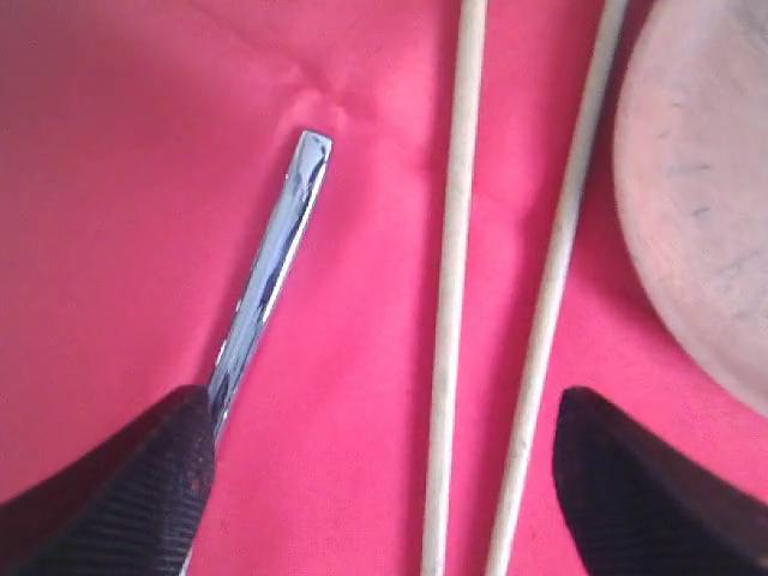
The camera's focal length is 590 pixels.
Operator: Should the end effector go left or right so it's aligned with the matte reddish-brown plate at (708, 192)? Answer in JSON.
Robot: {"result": "right"}
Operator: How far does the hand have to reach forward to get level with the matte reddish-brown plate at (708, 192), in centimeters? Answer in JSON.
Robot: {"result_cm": 4.4}
